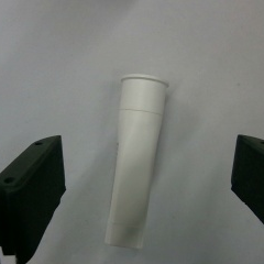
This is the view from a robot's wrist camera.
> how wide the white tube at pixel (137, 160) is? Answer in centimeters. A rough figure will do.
roughly 2 cm
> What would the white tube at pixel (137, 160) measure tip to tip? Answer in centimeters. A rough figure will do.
Looks like 9 cm.
